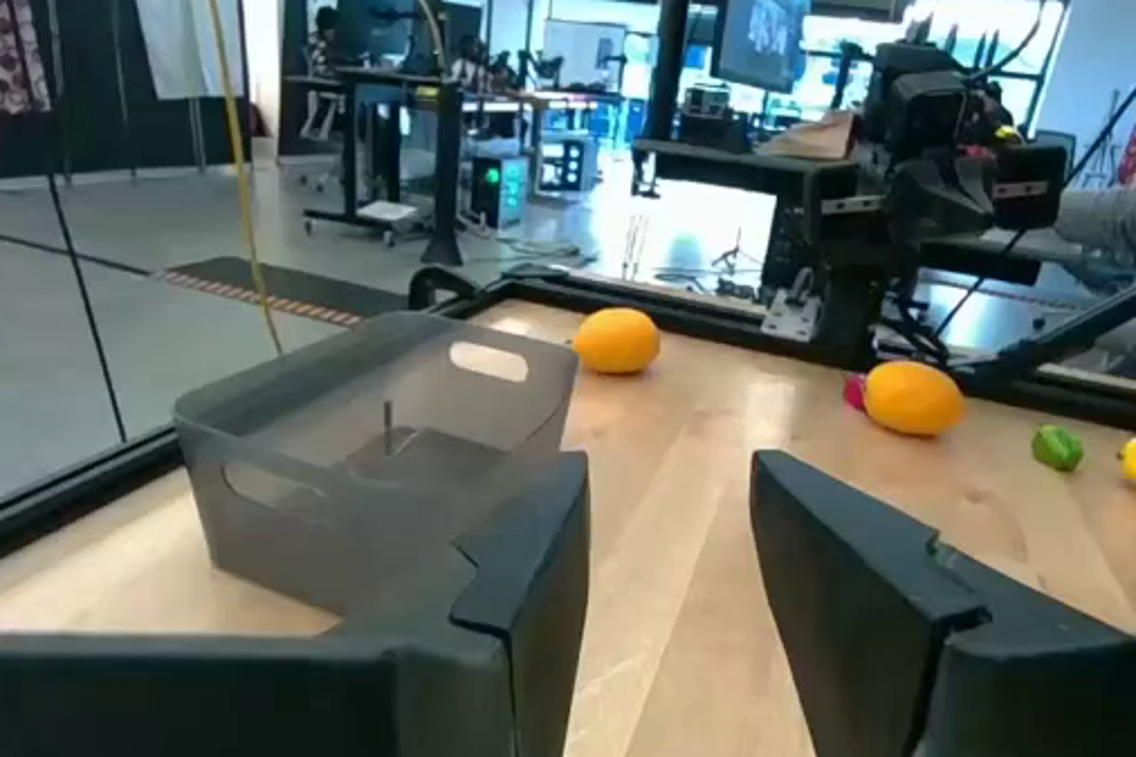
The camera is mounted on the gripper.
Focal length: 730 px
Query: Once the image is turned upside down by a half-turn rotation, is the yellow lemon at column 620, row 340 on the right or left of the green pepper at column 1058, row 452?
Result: Right.
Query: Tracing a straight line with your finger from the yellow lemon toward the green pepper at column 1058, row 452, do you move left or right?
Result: Right.
